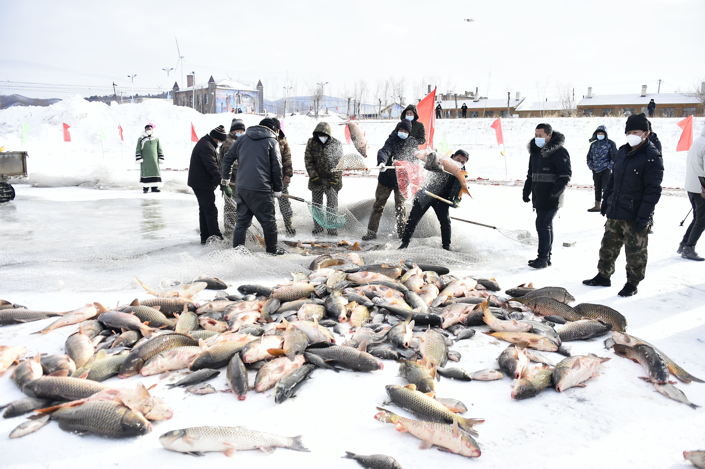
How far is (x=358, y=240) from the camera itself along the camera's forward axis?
25.1ft

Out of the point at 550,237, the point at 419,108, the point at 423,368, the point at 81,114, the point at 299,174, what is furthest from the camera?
the point at 81,114

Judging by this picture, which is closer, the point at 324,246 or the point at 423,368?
the point at 423,368

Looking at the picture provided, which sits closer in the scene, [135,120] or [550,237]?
[550,237]

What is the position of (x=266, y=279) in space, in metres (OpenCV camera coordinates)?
(-1.10, 0.57, 5.28)

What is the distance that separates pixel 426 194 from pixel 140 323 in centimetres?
442

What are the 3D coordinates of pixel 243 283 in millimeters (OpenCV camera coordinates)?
(-1356, 603, 5164)

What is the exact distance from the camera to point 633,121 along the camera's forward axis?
477 cm

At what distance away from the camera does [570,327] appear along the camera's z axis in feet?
12.4

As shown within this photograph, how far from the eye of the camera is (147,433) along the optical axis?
2375 millimetres

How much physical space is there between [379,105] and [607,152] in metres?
52.8

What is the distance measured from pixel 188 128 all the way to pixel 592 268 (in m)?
37.8

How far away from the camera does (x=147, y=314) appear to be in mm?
3715

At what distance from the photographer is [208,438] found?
2229 millimetres

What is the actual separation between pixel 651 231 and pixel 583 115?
49517mm

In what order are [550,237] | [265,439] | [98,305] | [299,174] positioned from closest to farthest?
[265,439]
[98,305]
[550,237]
[299,174]

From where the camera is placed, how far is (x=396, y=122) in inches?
1489

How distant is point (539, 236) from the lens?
6.05 meters

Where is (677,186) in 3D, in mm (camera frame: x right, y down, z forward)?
(12913, -1911, 16516)

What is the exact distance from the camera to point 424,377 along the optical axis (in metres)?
2.83

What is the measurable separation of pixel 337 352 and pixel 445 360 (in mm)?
855

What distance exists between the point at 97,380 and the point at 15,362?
30.2 inches

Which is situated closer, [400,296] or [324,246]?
[400,296]
